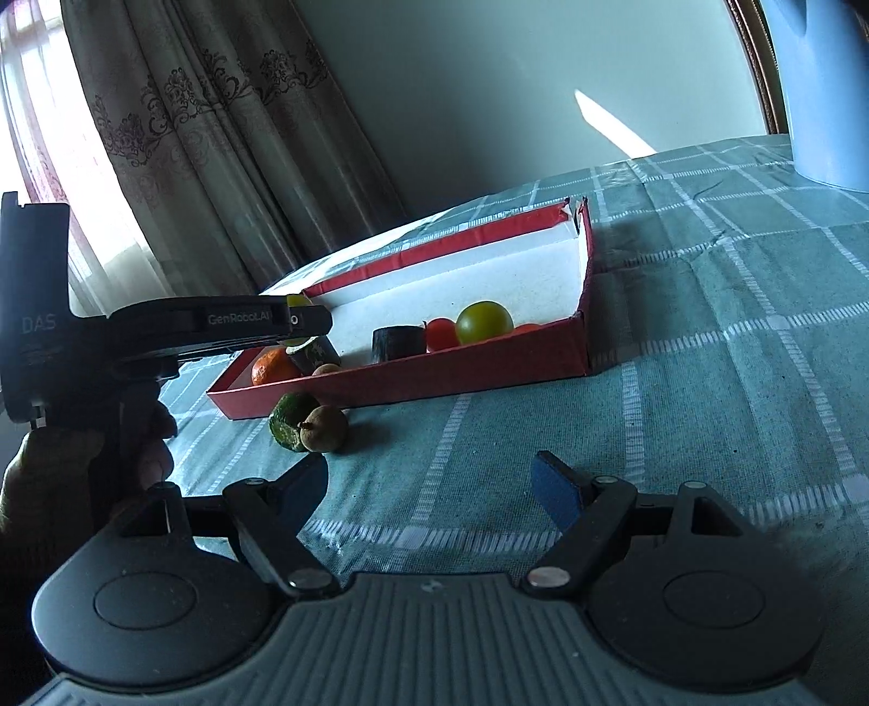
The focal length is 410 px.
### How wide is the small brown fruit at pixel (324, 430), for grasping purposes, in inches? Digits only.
1.2

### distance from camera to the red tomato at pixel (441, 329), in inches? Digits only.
10.1

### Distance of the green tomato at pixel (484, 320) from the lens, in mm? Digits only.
229

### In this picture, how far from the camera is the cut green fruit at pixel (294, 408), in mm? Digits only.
252

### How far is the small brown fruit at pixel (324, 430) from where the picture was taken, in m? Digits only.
0.227

